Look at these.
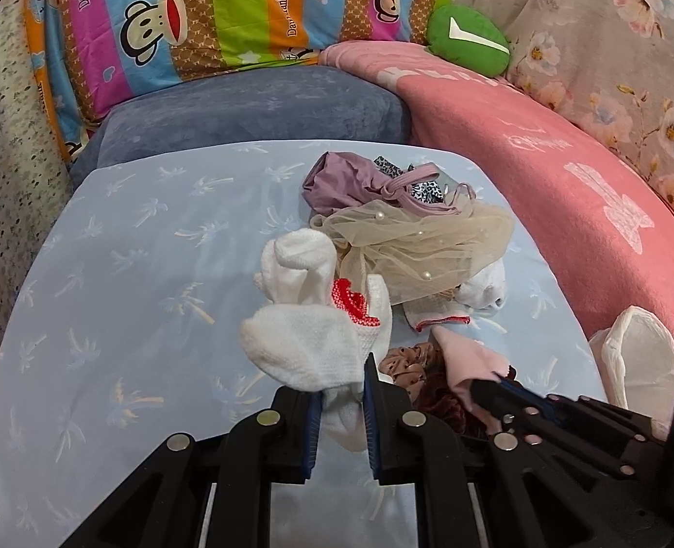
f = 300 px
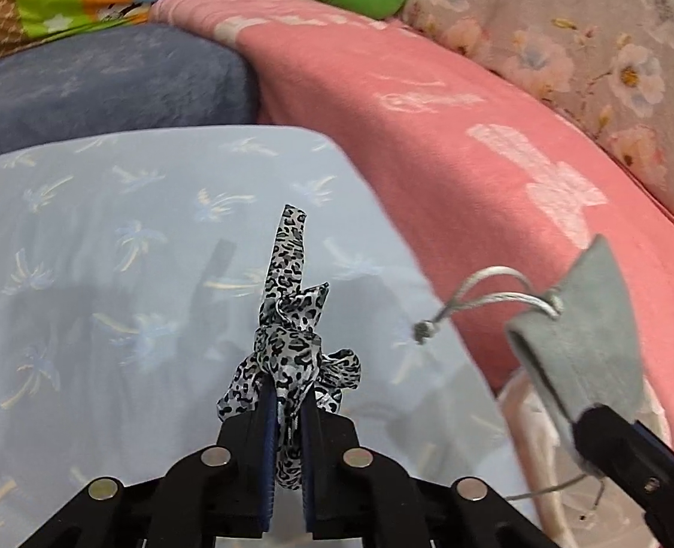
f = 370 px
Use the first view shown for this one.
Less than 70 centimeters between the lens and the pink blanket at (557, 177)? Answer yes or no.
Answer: yes
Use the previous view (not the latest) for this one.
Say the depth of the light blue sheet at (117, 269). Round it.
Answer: roughly 24 centimeters
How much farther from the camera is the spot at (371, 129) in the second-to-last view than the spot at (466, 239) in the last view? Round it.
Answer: 23 centimeters
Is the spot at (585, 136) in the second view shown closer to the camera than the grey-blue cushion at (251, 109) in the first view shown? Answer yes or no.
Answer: no
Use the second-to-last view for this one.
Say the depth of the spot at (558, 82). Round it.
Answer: roughly 68 centimeters
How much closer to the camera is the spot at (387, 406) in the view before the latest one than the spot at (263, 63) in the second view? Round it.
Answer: 45 centimeters
